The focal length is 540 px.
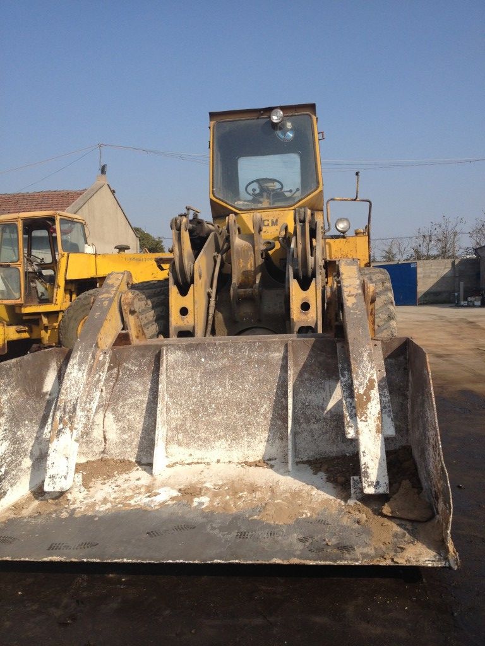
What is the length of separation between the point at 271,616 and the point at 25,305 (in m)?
7.62

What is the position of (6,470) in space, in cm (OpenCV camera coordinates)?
(-134, 84, 308)

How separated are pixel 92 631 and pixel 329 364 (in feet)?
6.58

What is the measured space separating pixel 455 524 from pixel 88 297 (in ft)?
20.4

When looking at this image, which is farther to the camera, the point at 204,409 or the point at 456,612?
the point at 204,409

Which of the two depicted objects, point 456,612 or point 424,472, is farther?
point 424,472

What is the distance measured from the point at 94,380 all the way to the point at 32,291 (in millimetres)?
6210

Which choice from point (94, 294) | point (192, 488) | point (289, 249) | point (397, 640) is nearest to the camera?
point (397, 640)

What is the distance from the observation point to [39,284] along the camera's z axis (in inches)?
361

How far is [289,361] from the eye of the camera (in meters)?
3.54

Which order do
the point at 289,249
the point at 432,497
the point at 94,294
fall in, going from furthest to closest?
the point at 94,294
the point at 289,249
the point at 432,497

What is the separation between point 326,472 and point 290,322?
151cm

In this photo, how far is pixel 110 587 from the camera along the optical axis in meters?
2.62

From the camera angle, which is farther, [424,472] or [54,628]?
[424,472]

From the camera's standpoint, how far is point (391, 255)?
4138cm

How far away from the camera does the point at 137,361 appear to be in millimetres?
3723

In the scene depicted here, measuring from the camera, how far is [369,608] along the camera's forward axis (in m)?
2.35

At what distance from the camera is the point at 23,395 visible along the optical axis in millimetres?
3354

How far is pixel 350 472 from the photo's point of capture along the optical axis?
10.2ft

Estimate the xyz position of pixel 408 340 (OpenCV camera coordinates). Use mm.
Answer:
(1055, 114, 3438)

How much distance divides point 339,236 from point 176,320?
7.32 feet

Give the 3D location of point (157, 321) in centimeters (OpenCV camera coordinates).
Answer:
(-81, -2, 517)

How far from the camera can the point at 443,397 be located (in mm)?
6551
